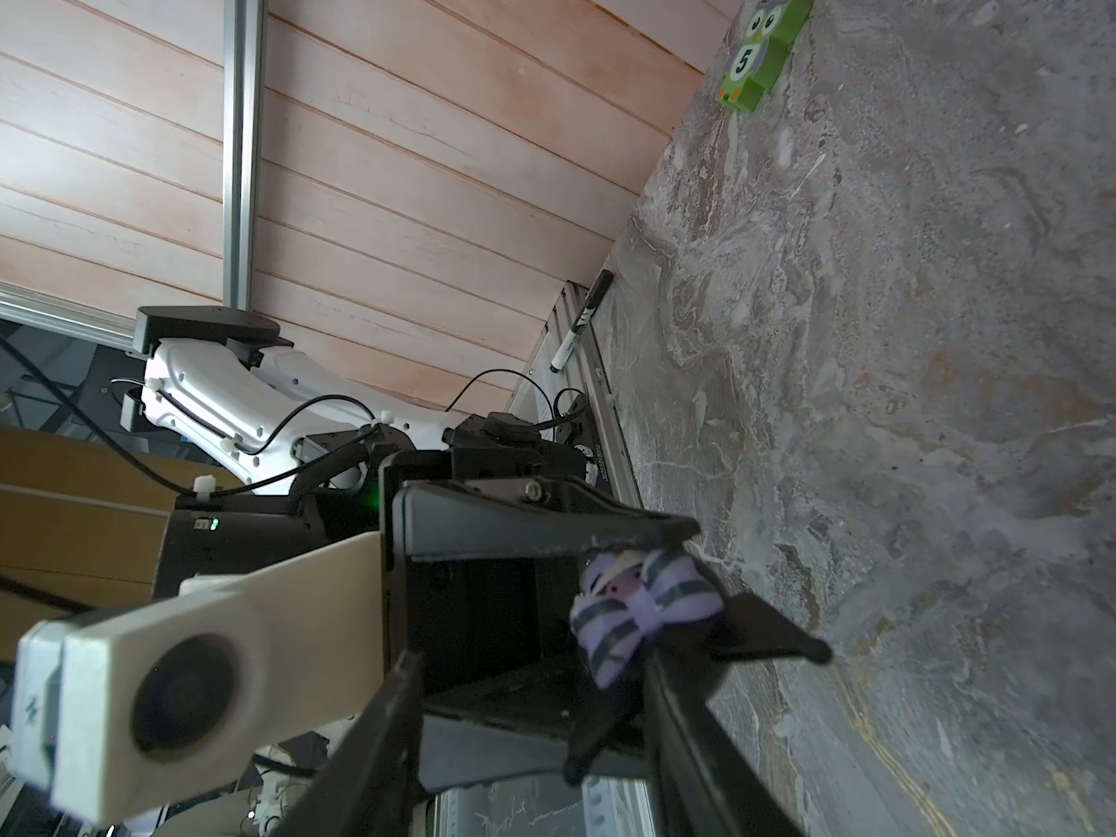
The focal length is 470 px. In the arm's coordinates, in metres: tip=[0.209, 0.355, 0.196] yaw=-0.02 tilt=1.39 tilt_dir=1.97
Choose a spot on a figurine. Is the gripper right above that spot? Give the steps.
Figurine: at (642, 617)
Going straight down, the gripper lands at: (1043, 733)
Offset right in the picture ≈ 0.017 m (as if seen from straight overhead; perspective puts the point's pixel left of the landing spot)
Offset up in the picture ≈ 0.008 m
Picture right, in the arm's axes = (cos(yaw), sin(yaw)) = (cos(-0.02), sin(-0.02)) = (1.000, -0.020)
Picture up, in the arm's axes = (-sin(yaw), cos(yaw)) = (0.020, 1.000)
Move = offset right * picture right + offset up * picture up = 0.017 * (1.000, -0.020) + 0.008 * (0.020, 1.000) = (0.017, 0.008) m
Goal = tip + move = (0.209, 0.355) + (0.017, 0.008) = (0.226, 0.363) m
Length of the move = sqrt(0.017^2 + 0.008^2) = 0.019 m
Lined up (within 0.02 m)? 0.019 < 0.02, so yes
